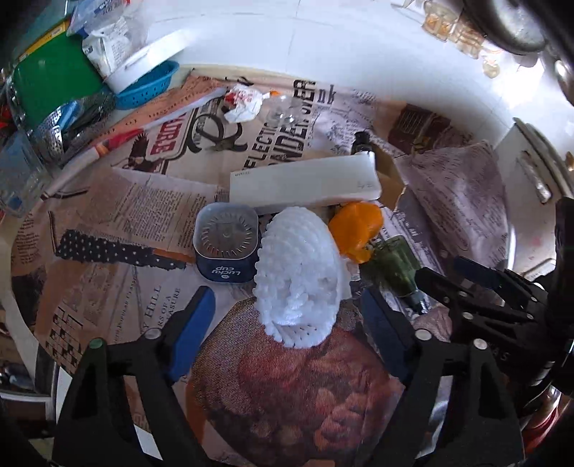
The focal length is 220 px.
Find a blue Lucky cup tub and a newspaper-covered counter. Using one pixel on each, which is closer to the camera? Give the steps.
Blue Lucky cup tub: at (226, 246), depth: about 16.7 cm
Newspaper-covered counter: at (118, 201), depth: about 20.9 cm
Compare the depths: 16.7 < 20.9
Answer: blue Lucky cup tub
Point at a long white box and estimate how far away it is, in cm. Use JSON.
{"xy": [305, 183], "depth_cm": 21.0}
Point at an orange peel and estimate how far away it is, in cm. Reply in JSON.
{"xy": [355, 226], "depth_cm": 19.0}
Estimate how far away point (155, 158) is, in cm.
24.9
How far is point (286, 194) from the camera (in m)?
0.208
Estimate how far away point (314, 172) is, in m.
0.213
